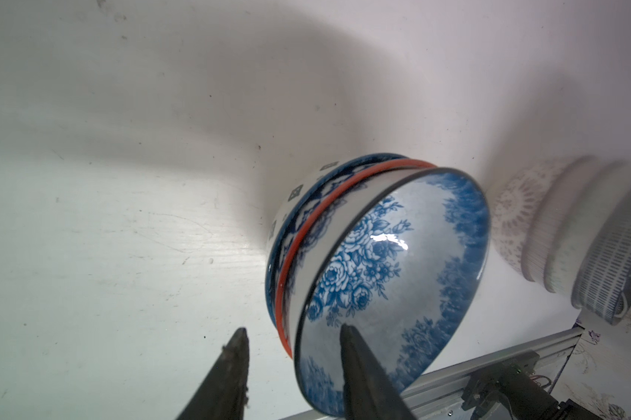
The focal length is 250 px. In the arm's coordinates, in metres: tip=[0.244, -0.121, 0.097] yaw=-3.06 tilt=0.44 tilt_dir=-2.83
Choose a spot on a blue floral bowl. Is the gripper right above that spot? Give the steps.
Blue floral bowl: pixel (390, 262)
Where the gripper would land: (293, 328)
Error right in the image: about 0.086 m
Error up in the image: about -0.018 m (measured parallel to the ground, though from here the point appears above the landing spot)
Image right, in the arm's axes = (cos(yaw), sin(yaw)) = (cos(-3.06), sin(-3.06)) = (-0.997, -0.082)
Image up, in the arm's axes = (-sin(yaw), cos(yaw)) = (0.082, -0.997)
Move = error right * image right + error up * image up = 0.086 * (-0.997, -0.082) + (-0.018) * (0.082, -0.997) = (-0.087, 0.011) m
Goal = tip + move = (0.244, -0.121) + (-0.087, 0.011) = (0.157, -0.110) m
Length of the move = sqrt((-0.087)^2 + 0.011^2) = 0.088 m
Lined up (within 0.02 m)? 0.088 >= 0.02, so no
